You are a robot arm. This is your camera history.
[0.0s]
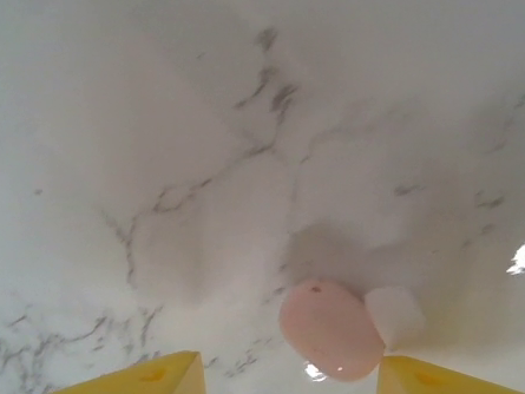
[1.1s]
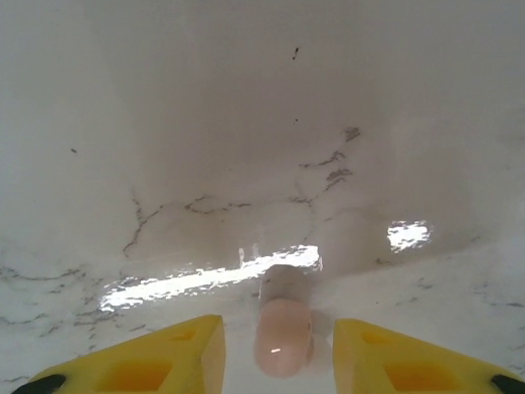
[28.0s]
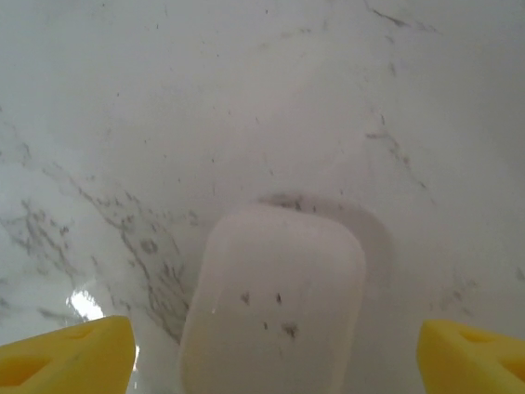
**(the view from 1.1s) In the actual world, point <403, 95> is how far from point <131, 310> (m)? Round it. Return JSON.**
{"answer_m": 0.09}

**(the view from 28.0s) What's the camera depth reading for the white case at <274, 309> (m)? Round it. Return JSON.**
{"answer_m": 0.09}

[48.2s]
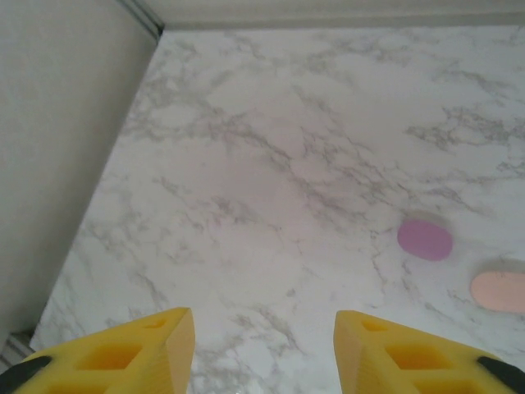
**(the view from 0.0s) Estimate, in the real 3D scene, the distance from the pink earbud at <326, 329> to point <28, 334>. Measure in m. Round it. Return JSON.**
{"answer_m": 0.08}

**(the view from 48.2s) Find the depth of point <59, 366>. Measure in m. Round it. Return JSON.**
{"answer_m": 0.06}

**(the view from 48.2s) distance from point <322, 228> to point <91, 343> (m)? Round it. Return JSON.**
{"answer_m": 0.40}

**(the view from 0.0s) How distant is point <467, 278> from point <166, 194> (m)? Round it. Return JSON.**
{"answer_m": 0.06}

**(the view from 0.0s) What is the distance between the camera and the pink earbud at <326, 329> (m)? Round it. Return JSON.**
{"answer_m": 0.09}

